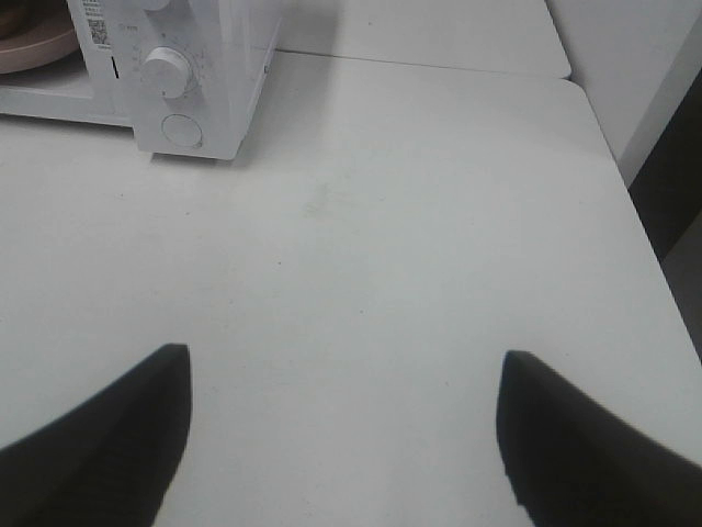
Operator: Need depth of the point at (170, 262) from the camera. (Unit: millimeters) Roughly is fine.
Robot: about 451 mm
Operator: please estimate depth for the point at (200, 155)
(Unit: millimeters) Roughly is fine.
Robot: about 519 mm
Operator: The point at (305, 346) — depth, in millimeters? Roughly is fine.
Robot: about 403 mm
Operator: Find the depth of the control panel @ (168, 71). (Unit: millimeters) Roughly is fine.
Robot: about 440 mm
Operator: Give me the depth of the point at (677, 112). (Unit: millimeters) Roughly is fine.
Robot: about 553 mm
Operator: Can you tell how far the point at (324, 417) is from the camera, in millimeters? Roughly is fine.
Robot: about 365 mm
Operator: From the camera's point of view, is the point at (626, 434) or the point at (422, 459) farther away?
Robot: the point at (422, 459)
